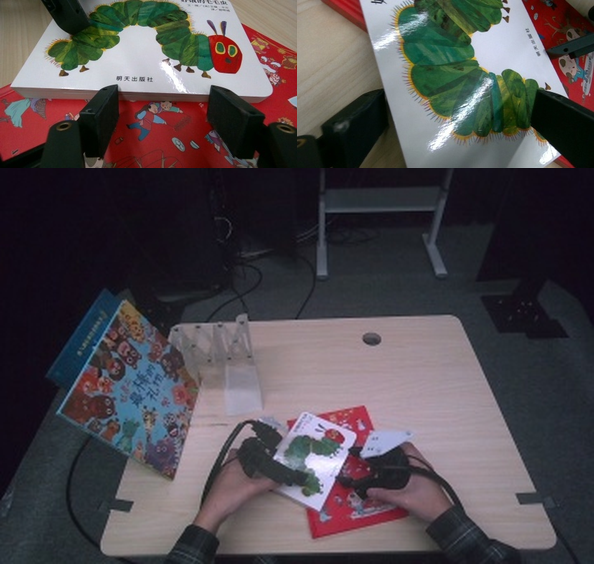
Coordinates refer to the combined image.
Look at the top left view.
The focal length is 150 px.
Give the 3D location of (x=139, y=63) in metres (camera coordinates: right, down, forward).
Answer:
(-0.006, -0.014, 0.101)

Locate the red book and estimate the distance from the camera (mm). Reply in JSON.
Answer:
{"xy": [151, 134], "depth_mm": 99}

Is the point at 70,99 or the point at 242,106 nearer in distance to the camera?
the point at 242,106

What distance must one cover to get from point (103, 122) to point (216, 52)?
9.1 cm

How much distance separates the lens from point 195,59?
0.104 meters

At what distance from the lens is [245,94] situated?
91mm

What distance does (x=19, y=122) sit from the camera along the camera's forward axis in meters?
0.104

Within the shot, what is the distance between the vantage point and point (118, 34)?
12.0 cm

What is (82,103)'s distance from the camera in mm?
100

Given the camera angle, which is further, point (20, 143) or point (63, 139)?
point (20, 143)

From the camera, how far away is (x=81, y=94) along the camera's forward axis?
95 millimetres

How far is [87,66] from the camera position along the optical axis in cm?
9.9

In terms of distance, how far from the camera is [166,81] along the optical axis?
9.4 cm

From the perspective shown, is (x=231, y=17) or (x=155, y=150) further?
(x=231, y=17)

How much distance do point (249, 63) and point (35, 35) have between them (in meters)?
0.211

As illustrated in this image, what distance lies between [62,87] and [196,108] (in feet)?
0.291

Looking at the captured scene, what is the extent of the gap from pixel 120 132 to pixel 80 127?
0.041 meters

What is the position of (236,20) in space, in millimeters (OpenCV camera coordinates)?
(83, -60, 142)
